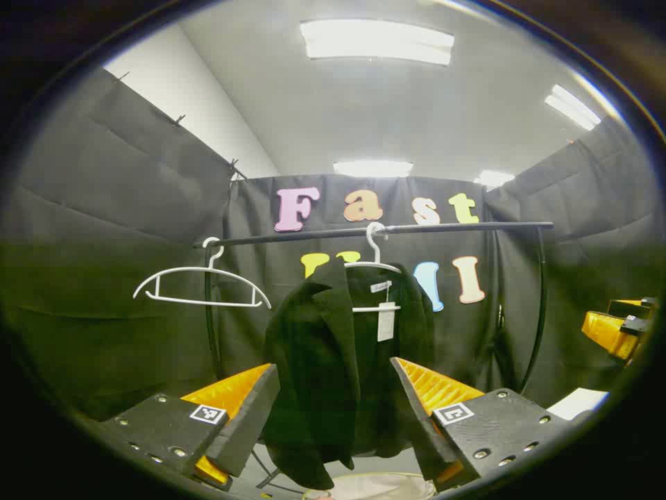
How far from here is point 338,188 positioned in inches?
57.23

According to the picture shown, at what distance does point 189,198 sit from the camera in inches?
40.77

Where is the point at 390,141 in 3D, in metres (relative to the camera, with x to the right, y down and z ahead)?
(0.775, -1.651, 2.577)

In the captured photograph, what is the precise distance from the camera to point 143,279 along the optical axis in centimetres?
70.5

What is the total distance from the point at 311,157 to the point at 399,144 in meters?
1.301

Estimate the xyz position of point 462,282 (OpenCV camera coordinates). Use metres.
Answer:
(0.787, 0.220, 1.176)

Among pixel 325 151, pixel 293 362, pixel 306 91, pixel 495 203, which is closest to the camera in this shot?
pixel 293 362

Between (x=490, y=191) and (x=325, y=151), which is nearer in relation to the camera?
(x=490, y=191)

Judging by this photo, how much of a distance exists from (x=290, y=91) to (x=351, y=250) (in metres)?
2.151

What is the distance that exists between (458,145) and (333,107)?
1701 mm

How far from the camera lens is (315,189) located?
1.444 meters

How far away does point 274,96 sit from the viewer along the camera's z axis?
1883mm

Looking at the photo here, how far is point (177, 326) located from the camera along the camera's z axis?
87.0 centimetres

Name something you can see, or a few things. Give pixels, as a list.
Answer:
- dark jacket [340, 362]

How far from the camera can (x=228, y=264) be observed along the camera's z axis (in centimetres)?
125.7

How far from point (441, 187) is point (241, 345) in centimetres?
172.1

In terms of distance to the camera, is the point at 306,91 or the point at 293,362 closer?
the point at 293,362

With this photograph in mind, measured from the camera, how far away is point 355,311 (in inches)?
17.41
